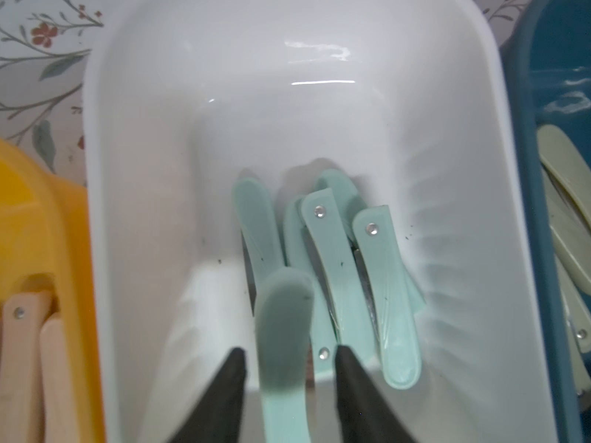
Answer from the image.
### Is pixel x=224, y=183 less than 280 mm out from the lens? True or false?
true

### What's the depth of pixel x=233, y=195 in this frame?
139 mm

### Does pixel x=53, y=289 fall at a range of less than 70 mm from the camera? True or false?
false

